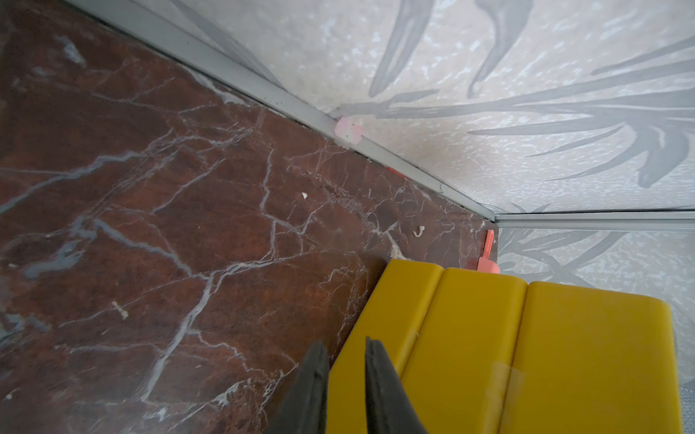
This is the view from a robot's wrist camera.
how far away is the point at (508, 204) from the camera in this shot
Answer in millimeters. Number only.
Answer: 588
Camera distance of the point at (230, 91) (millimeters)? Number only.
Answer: 193
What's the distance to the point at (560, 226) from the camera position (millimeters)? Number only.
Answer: 595
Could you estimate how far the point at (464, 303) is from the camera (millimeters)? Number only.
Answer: 222
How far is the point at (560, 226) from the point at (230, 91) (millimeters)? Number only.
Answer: 746
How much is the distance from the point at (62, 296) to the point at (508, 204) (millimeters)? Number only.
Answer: 716
